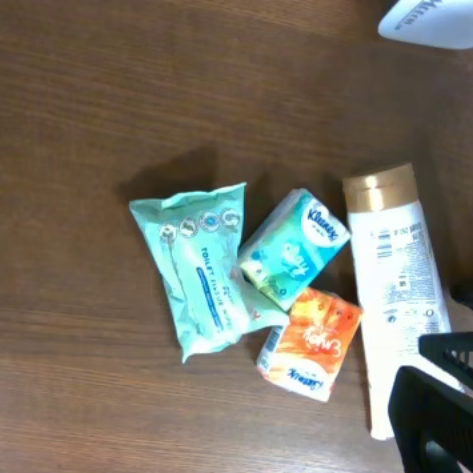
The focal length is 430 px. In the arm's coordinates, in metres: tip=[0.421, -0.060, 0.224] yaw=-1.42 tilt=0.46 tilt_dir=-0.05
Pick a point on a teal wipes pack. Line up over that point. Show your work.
Teal wipes pack: pixel (192, 224)
Spot straight below the gripper: (146, 282)
Error right in the picture ~ 0.030 m
Error up in the picture ~ 0.043 m
Picture right, in the arm's axes = (cos(yaw), sin(yaw)) = (cos(-1.42), sin(-1.42)) = (0.150, -0.989)
Picture up, in the arm's axes = (-sin(yaw), cos(yaw)) = (0.989, 0.150)
Move = error right * picture right + error up * picture up = 0.030 * (0.150, -0.989) + 0.043 * (0.989, 0.150) = (0.047, -0.023) m
Target = tip + move = (0.421, -0.060) + (0.047, -0.023) = (0.468, -0.083) m
Length of the move = sqrt(0.047**2 + (-0.023)**2) = 0.052 m
Lined up before the move (within 0.02 m)? 0.052 >= 0.02, so no
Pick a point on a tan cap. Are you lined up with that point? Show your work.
Tan cap: pixel (381, 191)
Spot straight below the gripper: (146, 282)
Error right in the picture ~ 0.168 m
Error up in the picture ~ 0.069 m
Picture right, in the arm's axes = (cos(yaw), sin(yaw)) = (cos(-1.42), sin(-1.42)) = (0.150, -0.989)
Picture up, in the arm's axes = (-sin(yaw), cos(yaw)) = (0.989, 0.150)
Move = error right * picture right + error up * picture up = 0.168 * (0.150, -0.989) + 0.069 * (0.989, 0.150) = (0.093, -0.156) m
Target = tip + move = (0.421, -0.060) + (0.093, -0.156) = (0.514, -0.216) m
Length of the move = sqrt(0.093**2 + (-0.156)**2) = 0.182 m
Lined up (within 0.02 m)? 0.182 >= 0.02, so no
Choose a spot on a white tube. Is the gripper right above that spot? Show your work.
White tube: pixel (401, 299)
Spot straight below the gripper: (146, 282)
Error right in the picture ~ 0.186 m
Error up in the picture ~ -0.009 m
Picture right, in the arm's axes = (cos(yaw), sin(yaw)) = (cos(-1.42), sin(-1.42)) = (0.150, -0.989)
Picture up, in the arm's axes = (-sin(yaw), cos(yaw)) = (0.989, 0.150)
Move = error right * picture right + error up * picture up = 0.186 * (0.150, -0.989) + (-0.009) * (0.989, 0.150) = (0.019, -0.185) m
Target = tip + move = (0.421, -0.060) + (0.019, -0.185) = (0.440, -0.245) m
Length of the move = sqrt(0.019**2 + (-0.185)**2) = 0.186 m
Lined up (within 0.02 m)? 0.186 >= 0.02, so no
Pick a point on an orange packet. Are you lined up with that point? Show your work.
Orange packet: pixel (301, 359)
Spot straight below the gripper: (146, 282)
Error right in the picture ~ 0.112 m
Error up in the picture ~ -0.053 m
Picture right, in the arm's axes = (cos(yaw), sin(yaw)) = (cos(-1.42), sin(-1.42)) = (0.150, -0.989)
Picture up, in the arm's axes = (-sin(yaw), cos(yaw)) = (0.989, 0.150)
Move = error right * picture right + error up * picture up = 0.112 * (0.150, -0.989) + (-0.053) * (0.989, 0.150) = (-0.036, -0.119) m
Target = tip + move = (0.421, -0.060) + (-0.036, -0.119) = (0.385, -0.179) m
Length of the move = sqrt((-0.036)**2 + (-0.119)**2) = 0.124 m
Lined up (within 0.02 m)? 0.124 >= 0.02, so no
